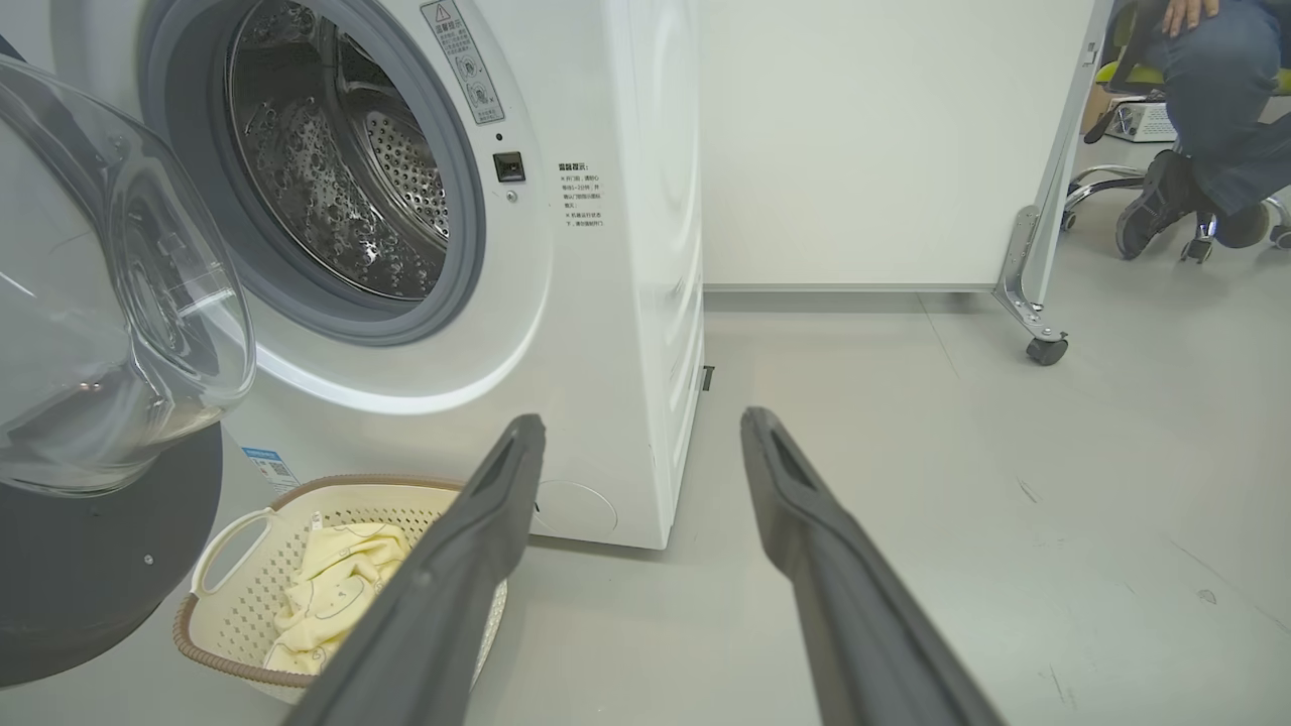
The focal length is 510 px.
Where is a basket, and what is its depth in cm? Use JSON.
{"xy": [226, 633], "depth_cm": 48.0}
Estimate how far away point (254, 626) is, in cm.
51.2
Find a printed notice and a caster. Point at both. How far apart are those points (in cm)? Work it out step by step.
Printed notice: at (580, 183), depth ≈ 36.0 cm
Caster: at (1046, 351), depth ≈ 84.0 cm
Offset in the image plane ≈ 73.9 cm
Depth offset = 84.0 - 36.0 = 48.0 cm
Straight-line distance = √(offset in the image plane² + depth offset²) = √(73.9² + 48.0²) = 88.1 cm
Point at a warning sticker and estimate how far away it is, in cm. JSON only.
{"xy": [472, 72], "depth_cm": 34.7}
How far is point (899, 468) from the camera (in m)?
0.69
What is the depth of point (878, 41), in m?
0.78
